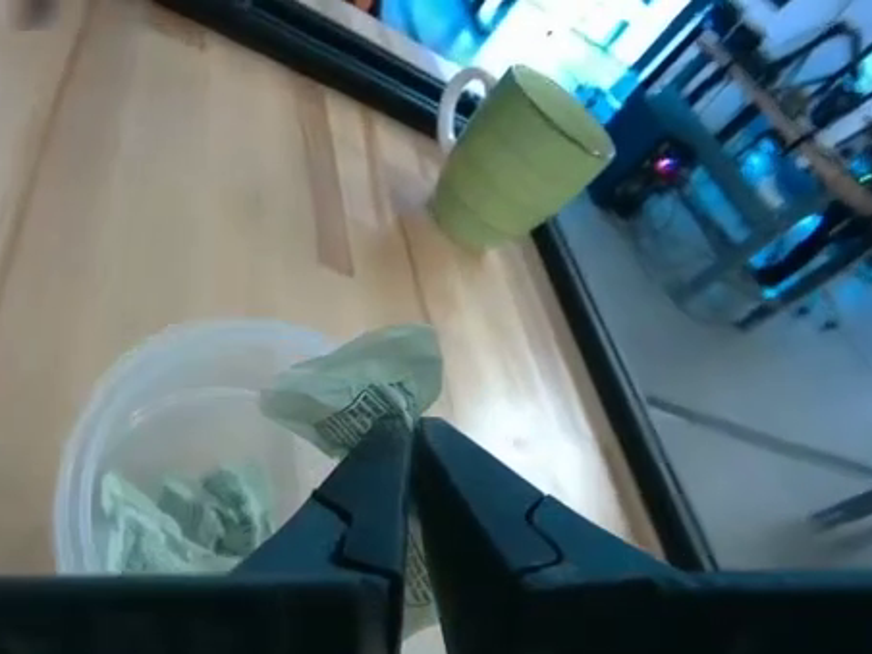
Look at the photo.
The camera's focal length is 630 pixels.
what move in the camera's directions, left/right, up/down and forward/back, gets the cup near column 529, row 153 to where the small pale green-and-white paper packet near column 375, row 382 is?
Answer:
Left: 97 millimeters, down: 122 millimeters, back: 249 millimeters.
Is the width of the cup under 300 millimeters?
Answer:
Yes.
